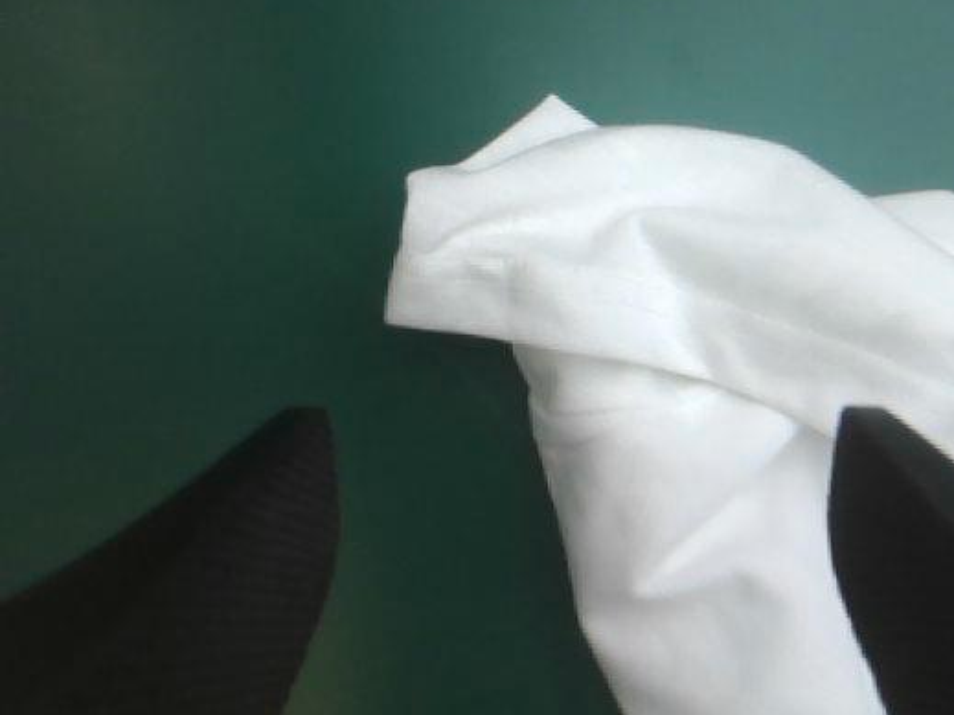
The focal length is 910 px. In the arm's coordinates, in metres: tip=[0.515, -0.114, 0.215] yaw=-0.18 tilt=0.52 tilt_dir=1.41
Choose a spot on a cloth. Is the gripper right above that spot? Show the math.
Cloth: at (695, 295)
Going straight down, the gripper lands at: (595, 424)
Error right in the picture ≈ 0.028 m
Error up in the picture ≈ 0.032 m
Picture right, in the arm's axes = (cos(yaw), sin(yaw)) = (cos(-0.18), sin(-0.18)) = (0.984, -0.179)
Picture up, in the arm's axes = (-sin(yaw), cos(yaw)) = (0.179, 0.984)
Move = error right × picture right + error up × picture up = 0.028 × (0.984, -0.179) + 0.032 × (0.179, 0.984) = (0.033, 0.026) m
Goal = tip + move = (0.515, -0.114) + (0.033, 0.026) = (0.548, -0.088) m
Distance to move = √(0.033² + 0.026²) = 0.042 m
Lined up (within 0.02 m)? 0.042 ≥ 0.02, so no
